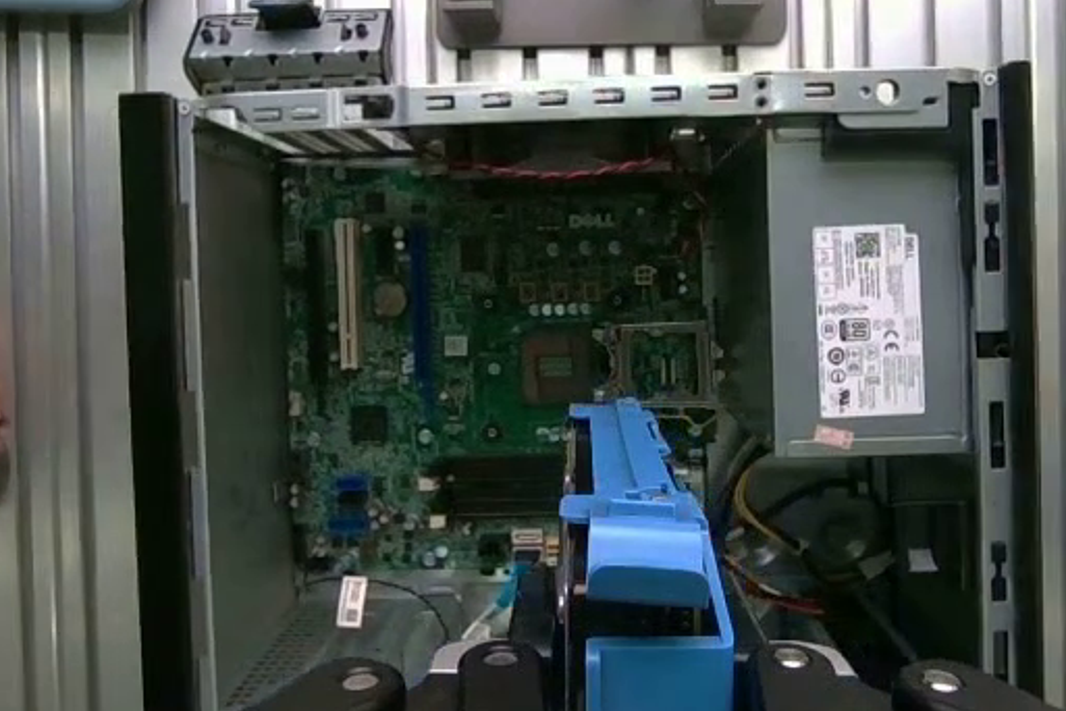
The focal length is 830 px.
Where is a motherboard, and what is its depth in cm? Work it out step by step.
Location: (462, 306)
Edges: (289, 369), (713, 369)
Size in pixels = 713 - 289 = 424 px
True size: about 24.3 cm
Depth = focal length * true size / size in pixels = 830 * 24.3 / 424 = 47.6 cm
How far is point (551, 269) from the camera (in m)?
0.473
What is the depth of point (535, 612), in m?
0.133
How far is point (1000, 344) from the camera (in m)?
0.324
